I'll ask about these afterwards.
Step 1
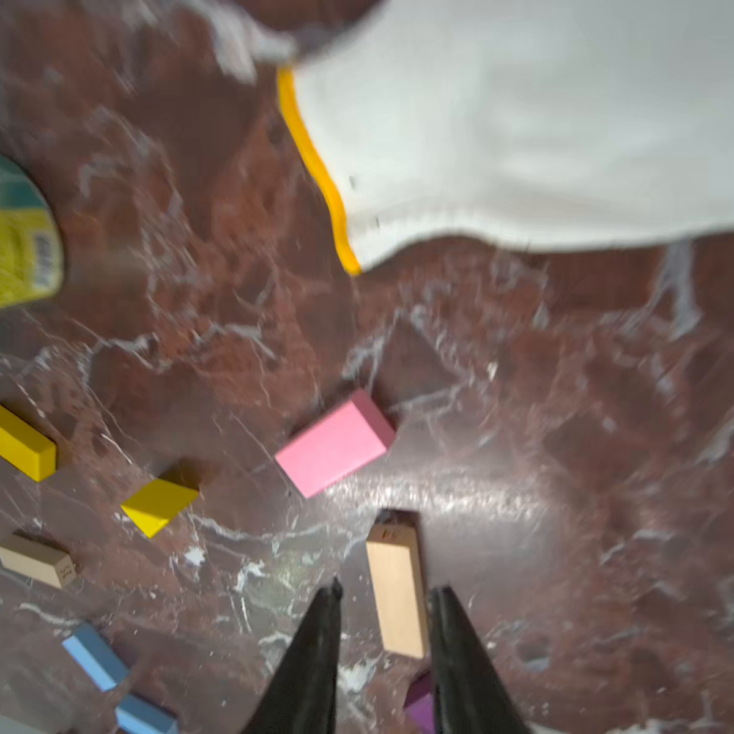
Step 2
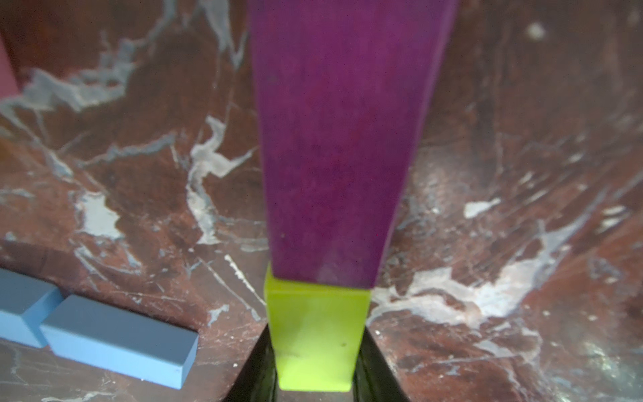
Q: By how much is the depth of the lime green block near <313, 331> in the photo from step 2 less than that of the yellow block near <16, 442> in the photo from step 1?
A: 23.2 cm
